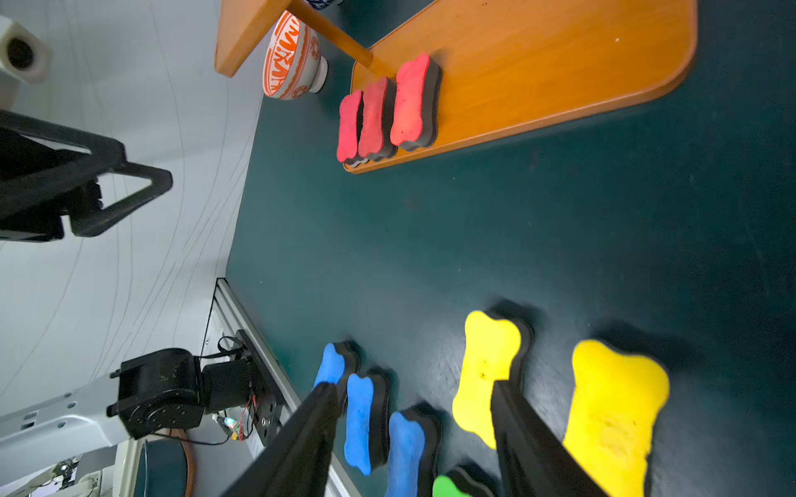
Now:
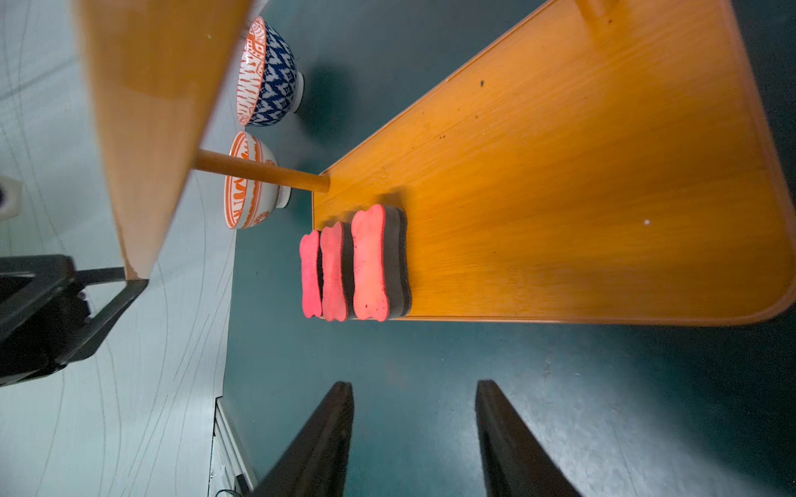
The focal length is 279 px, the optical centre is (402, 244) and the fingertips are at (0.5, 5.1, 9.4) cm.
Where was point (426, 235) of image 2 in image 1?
[458, 82]
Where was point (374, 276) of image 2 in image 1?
[413, 108]
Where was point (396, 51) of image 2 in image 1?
out of view
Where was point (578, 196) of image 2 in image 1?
[575, 31]
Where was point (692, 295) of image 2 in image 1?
[631, 82]
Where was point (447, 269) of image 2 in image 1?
[471, 103]
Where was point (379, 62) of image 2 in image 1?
out of view
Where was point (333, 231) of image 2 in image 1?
[378, 84]
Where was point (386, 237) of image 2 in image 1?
[426, 80]
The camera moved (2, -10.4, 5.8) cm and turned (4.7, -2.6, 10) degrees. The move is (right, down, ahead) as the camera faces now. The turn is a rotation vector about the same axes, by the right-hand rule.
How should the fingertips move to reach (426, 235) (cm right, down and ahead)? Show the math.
Match in image 1: (458, 82)
Lens distortion: small, but non-square pixels can throw off triangulation
Estimated depth ≈ 17.5 cm
Right of the camera = (x − centre x) × depth / focal length = (426 − 402) × 17.5 / 279 = 1.5 cm
Down from the camera = (y − centre y) × depth / focal length = (235 − 244) × 17.5 / 279 = -0.6 cm
Offset = (right, down, depth) − fingertips = (1.5, -0.6, 17.5) − (0.5, 5.1, 9.4) = (1.0, -5.7, 8.1) cm
Between the fingers? no
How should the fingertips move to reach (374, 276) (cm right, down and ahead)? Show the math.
Match in image 1: (413, 108)
Lens distortion: small, but non-square pixels can throw off triangulation
Estimated depth ≈ 17.4 cm
Right of the camera = (x − centre x) × depth / focal length = (374 − 402) × 17.4 / 279 = -1.7 cm
Down from the camera = (y − centre y) × depth / focal length = (276 − 244) × 17.4 / 279 = 2.0 cm
Offset = (right, down, depth) − fingertips = (-1.7, 2.0, 17.4) − (0.5, 5.1, 9.4) = (-2.2, -3.1, 8.0) cm
Between the fingers? no
